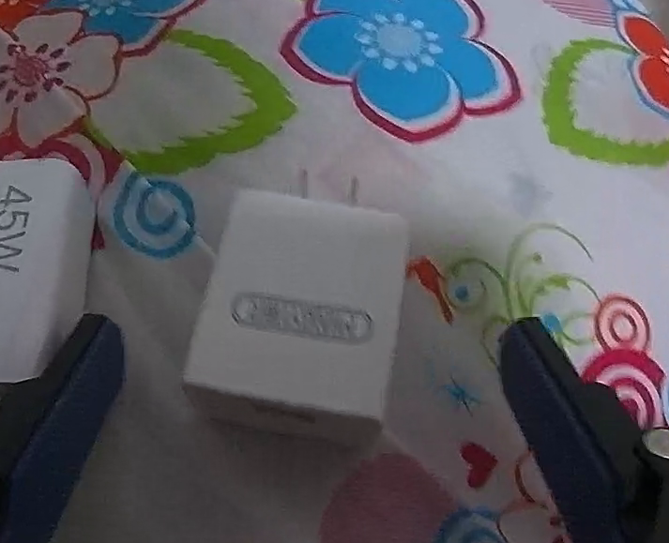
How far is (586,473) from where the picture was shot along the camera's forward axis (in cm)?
7.7

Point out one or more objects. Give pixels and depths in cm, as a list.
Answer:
- small charger [297,312]: 11.0 cm

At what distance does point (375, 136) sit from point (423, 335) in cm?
6.2

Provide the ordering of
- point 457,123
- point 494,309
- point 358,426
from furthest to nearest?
point 457,123, point 494,309, point 358,426

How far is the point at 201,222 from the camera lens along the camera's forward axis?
14.6cm

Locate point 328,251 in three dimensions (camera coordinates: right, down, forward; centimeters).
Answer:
(-0.1, -0.4, 11.7)

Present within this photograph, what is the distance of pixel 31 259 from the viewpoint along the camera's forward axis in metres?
0.108

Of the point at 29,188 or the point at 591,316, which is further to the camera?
the point at 591,316

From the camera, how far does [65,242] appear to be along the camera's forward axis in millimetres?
114

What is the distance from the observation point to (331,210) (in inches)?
4.77

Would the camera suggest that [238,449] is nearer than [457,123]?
Yes

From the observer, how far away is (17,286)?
0.105 metres

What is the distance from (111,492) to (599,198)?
0.150 m

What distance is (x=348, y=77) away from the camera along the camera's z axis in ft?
0.573

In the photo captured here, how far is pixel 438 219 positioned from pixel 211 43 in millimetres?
97

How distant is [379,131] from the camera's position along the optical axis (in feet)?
0.540

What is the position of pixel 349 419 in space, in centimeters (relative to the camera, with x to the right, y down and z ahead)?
(0.3, 2.8, 10.5)
